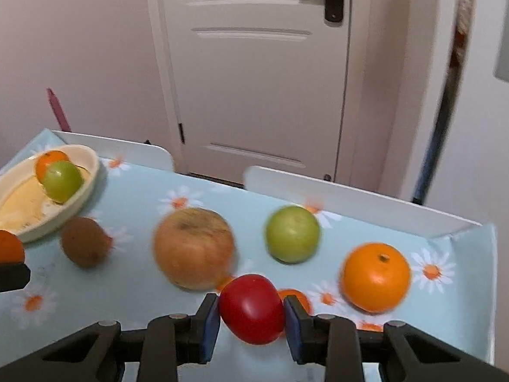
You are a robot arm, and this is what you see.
The red fruit @ <252, 308> has a width of 0.026 metres.
From where the picture was taken, the red fruit @ <252, 308> is about 0.128 metres away.
